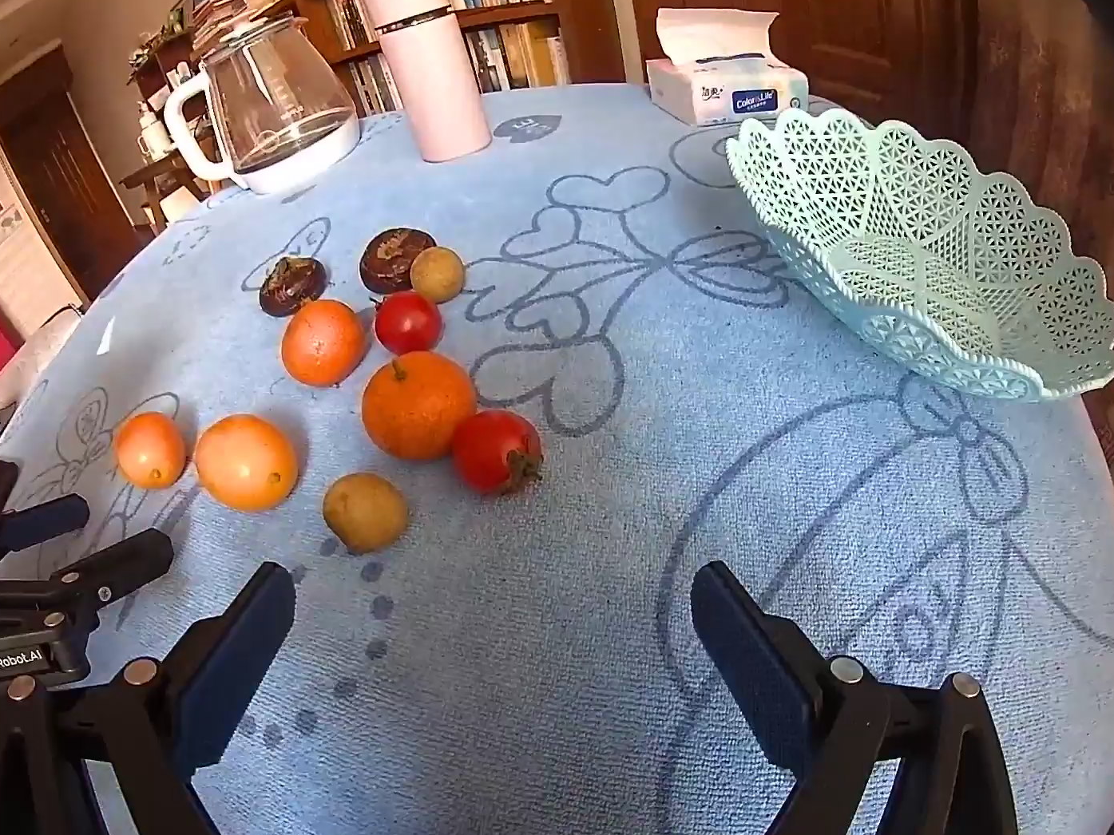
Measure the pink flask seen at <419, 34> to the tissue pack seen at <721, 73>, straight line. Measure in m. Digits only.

0.240

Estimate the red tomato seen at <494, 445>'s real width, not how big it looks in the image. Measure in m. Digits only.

0.027

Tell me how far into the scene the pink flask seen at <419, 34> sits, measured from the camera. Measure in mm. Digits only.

278

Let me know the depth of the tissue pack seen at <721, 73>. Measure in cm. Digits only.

28.6

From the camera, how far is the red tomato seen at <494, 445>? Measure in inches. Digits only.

5.8

